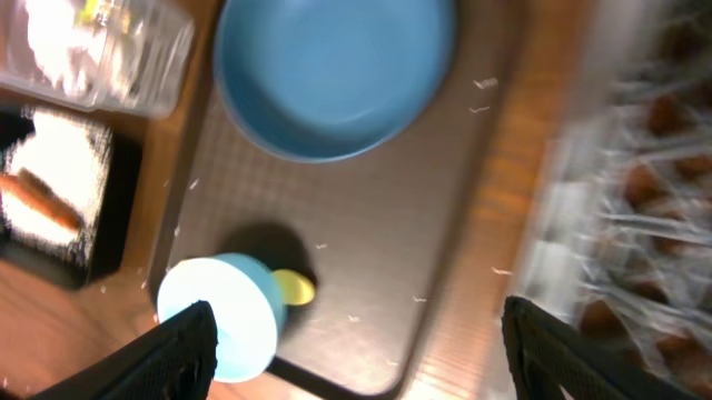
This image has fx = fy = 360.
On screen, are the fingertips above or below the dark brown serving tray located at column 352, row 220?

Below

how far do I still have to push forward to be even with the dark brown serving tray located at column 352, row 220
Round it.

About 23 cm

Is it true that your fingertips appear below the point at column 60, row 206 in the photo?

Yes

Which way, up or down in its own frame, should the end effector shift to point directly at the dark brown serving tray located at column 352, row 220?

Down

